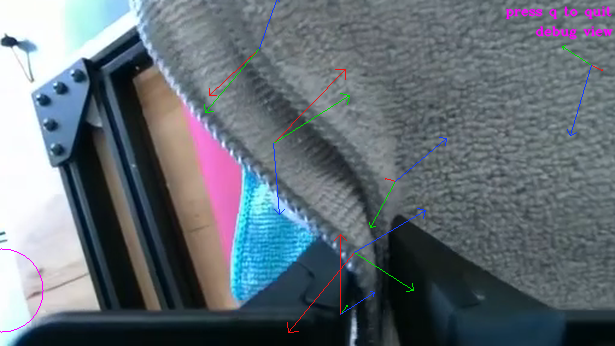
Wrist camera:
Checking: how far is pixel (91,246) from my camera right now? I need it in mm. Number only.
292

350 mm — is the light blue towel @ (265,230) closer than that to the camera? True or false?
true

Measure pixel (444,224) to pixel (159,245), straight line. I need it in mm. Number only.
208

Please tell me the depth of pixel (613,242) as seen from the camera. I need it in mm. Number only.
111

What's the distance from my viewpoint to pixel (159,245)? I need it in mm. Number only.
269

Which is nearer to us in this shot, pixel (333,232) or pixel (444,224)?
pixel (333,232)

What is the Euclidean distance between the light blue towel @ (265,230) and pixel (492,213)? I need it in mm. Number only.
102

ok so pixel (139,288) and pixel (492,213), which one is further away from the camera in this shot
pixel (139,288)

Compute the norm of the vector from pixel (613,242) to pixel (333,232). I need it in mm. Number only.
93

